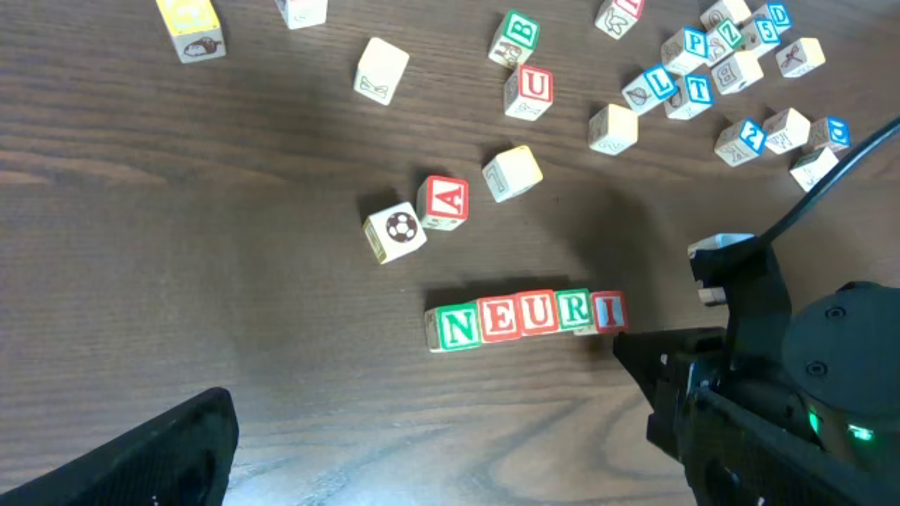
- What distance separates the blue-faced cube seen at [692, 100] from the camera, in centimeters?
= 42.5
- Teleop here, how wide is the blue-faced cube seen at [692, 100] so I can set the jaws, in centimeters?
= 3.6
